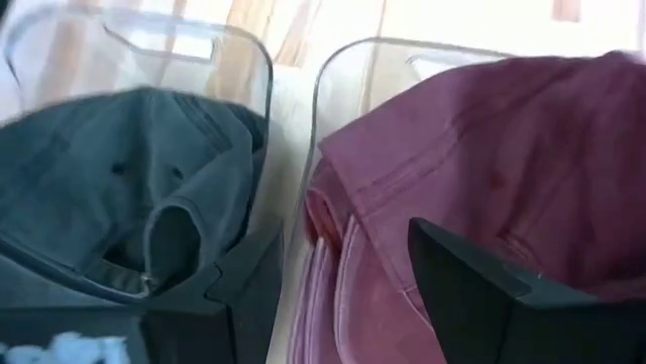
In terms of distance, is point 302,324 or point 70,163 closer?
point 302,324

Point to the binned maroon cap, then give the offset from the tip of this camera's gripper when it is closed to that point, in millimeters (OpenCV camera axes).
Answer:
(485,142), offset (67, -37, 47)

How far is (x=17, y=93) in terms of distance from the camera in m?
0.311

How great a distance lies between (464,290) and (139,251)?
0.747ft

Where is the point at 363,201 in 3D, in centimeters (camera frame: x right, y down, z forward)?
(1.9, 0.9, 14.5)

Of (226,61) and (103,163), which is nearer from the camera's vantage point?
(103,163)

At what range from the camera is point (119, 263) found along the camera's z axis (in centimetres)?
22.6

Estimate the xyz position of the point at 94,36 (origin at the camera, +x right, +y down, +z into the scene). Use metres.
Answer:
(-0.221, -0.141, 0.317)

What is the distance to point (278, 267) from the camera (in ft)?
0.306

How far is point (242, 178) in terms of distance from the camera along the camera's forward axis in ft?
0.539

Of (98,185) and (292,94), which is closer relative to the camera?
(98,185)

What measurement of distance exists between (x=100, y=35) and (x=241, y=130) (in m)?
0.247

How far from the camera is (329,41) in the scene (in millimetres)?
294

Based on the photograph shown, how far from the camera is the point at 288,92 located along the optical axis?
288 mm

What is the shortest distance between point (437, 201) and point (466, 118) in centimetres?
4.2

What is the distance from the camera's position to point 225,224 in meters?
0.156

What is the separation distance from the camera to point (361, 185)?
0.476 feet

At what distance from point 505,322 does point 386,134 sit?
10.0 centimetres
